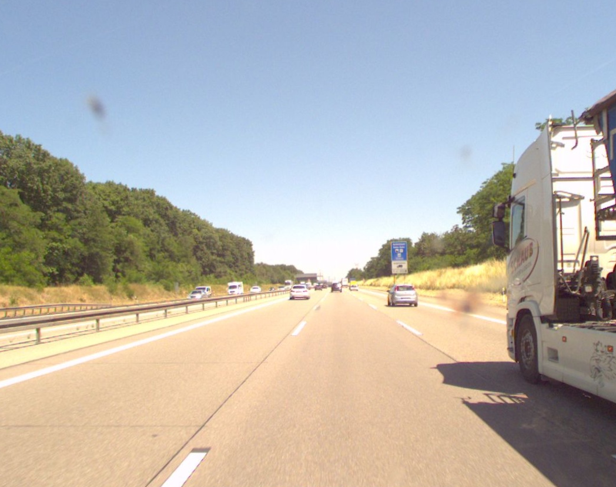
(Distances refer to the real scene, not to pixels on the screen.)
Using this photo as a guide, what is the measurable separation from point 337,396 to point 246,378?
2.24 metres

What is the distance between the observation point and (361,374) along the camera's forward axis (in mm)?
9376

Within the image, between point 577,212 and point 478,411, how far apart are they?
8.57 feet

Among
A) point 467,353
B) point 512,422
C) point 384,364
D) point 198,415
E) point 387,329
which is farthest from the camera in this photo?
point 387,329

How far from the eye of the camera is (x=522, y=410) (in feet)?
21.5

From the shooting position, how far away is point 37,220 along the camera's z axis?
71086 mm

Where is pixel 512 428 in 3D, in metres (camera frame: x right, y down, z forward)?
(2.15, 1.91, 5.78)

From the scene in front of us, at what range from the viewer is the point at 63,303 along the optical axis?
6087 cm

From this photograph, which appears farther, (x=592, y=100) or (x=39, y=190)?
(x=39, y=190)

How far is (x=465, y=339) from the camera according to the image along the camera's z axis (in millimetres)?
14942

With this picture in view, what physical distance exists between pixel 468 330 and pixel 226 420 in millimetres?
12784

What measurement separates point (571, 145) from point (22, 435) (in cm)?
712

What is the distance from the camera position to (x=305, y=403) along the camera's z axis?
7.15m

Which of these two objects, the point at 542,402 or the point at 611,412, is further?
the point at 542,402

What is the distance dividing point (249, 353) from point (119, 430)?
22.1 feet

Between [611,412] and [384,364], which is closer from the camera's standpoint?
[611,412]

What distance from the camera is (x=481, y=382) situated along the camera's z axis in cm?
848

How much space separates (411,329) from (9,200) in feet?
203

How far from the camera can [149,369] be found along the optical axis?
34.2 ft

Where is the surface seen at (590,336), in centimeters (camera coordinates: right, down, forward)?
(319, 104, 626)

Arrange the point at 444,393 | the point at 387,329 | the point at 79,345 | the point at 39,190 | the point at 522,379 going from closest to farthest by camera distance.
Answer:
the point at 444,393
the point at 522,379
the point at 79,345
the point at 387,329
the point at 39,190

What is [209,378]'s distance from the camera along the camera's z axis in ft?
30.3

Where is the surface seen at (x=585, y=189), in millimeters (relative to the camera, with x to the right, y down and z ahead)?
(3188, -601, 6466)
